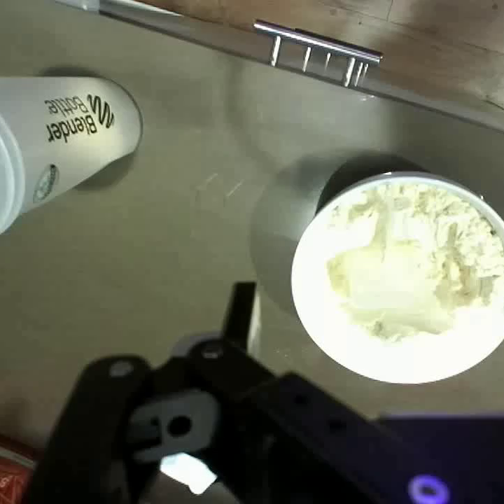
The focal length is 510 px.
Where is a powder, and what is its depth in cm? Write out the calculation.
Position in the image: (424, 274)
Opposite edges: (331, 285), (494, 231)
Apparent size = sqrt((494 - 331)**2 + (285 - 231)**2) = 172 px
True size ~ 12.1 cm
Distance = focal length * true size / apparent size = 510 * 12.1 / 172 = 35.9 cm
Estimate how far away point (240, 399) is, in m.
0.095
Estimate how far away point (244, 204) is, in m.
0.438
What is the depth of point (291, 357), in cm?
48.6
